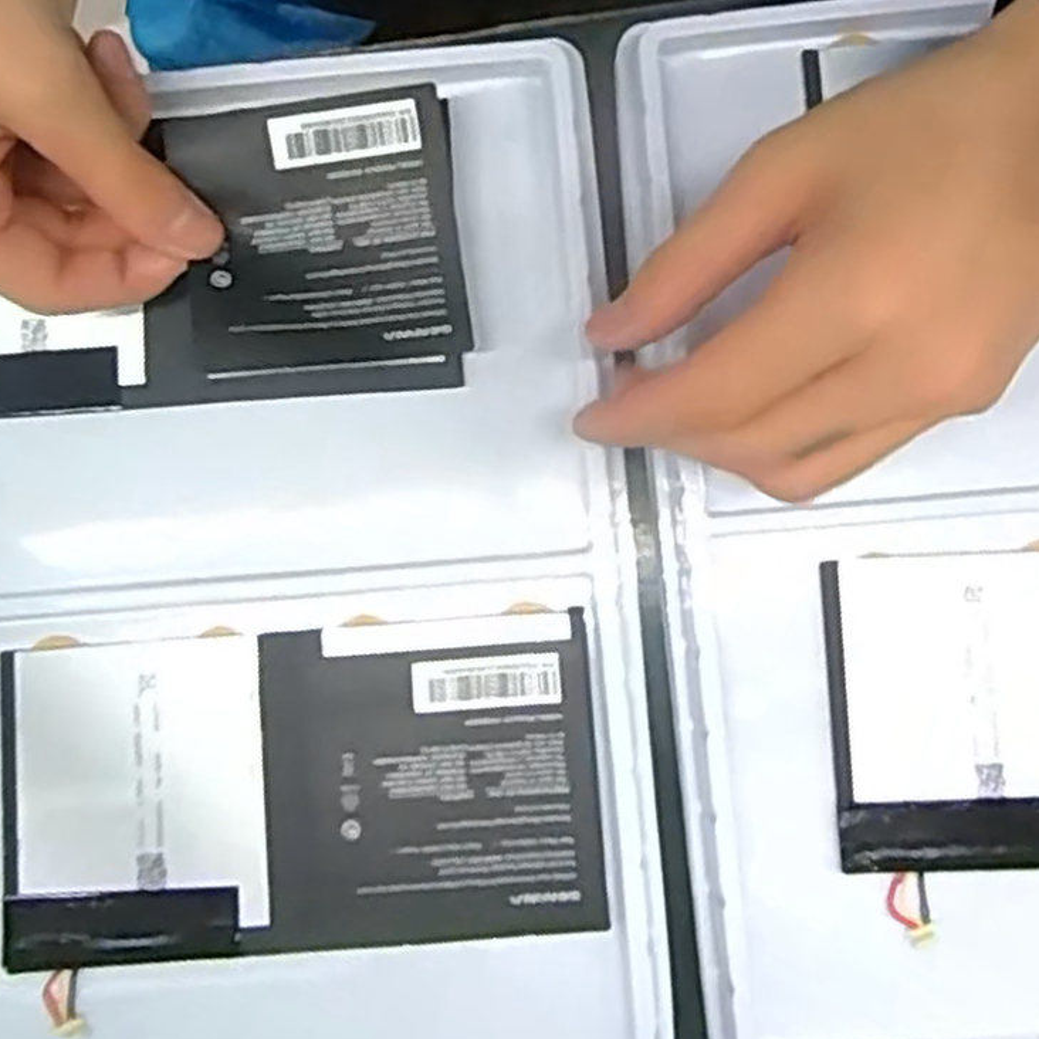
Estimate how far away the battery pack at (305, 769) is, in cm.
30.6
